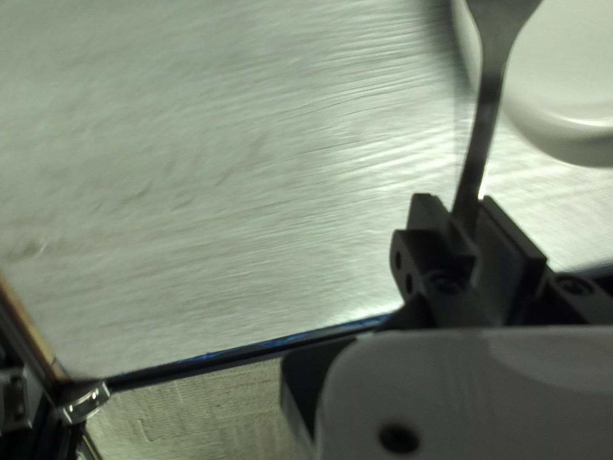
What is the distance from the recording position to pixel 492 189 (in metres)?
0.321

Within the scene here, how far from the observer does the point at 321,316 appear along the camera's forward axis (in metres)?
0.346

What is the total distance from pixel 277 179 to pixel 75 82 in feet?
0.396

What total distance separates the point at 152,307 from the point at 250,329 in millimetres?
73

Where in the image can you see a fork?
(491, 70)

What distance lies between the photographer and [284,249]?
30.6cm

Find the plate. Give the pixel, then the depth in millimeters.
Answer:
(597, 83), 293 millimeters

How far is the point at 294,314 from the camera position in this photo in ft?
1.109

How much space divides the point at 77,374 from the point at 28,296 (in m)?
0.077

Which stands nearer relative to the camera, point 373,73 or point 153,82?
point 153,82

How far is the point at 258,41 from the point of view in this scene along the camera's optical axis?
233 mm

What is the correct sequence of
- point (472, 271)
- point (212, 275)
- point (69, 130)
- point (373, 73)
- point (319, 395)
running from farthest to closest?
point (212, 275), point (373, 73), point (69, 130), point (472, 271), point (319, 395)

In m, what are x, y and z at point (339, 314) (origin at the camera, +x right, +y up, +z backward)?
(0.024, -0.064, -0.349)

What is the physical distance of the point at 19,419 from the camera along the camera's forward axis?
0.284 metres

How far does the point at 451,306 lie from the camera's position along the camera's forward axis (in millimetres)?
109

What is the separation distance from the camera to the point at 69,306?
0.288 metres

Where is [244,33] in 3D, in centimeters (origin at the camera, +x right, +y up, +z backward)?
(-3.1, 9.9, -22.9)

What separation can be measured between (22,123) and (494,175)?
286 mm
